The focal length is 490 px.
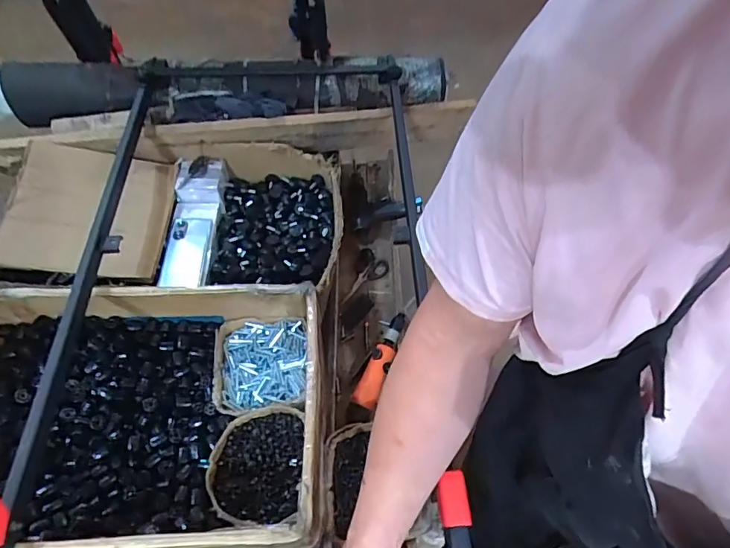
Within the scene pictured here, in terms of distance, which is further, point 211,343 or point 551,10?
point 211,343

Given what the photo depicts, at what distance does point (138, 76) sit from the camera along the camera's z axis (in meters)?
1.056

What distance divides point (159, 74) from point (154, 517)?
86.9cm

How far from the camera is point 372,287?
39.95 inches

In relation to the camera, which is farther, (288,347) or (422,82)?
(422,82)

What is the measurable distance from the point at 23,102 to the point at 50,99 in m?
0.064

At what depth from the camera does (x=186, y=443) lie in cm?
73.0

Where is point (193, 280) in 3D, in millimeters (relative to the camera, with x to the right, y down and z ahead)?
(-326, 12, 935)

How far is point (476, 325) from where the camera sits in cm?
42.5

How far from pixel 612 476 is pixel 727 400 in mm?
104

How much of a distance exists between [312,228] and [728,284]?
2.605 feet

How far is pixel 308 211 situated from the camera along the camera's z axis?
1007 millimetres

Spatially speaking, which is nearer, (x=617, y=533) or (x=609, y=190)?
(x=609, y=190)

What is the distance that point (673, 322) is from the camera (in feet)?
0.896

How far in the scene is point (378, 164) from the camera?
1.198 metres

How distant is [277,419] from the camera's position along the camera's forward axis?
0.735m

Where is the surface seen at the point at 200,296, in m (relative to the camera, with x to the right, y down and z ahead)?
(-0.254, 0.035, 0.762)

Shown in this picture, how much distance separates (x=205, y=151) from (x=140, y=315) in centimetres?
40.1

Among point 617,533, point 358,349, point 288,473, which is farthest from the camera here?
point 358,349

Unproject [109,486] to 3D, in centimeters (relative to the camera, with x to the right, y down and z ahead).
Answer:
(-36.0, 30.0, 69.6)

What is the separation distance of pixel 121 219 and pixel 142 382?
315mm

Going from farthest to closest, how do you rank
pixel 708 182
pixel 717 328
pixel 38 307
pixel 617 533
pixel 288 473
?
1. pixel 38 307
2. pixel 288 473
3. pixel 617 533
4. pixel 717 328
5. pixel 708 182

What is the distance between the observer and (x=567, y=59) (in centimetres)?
25.4
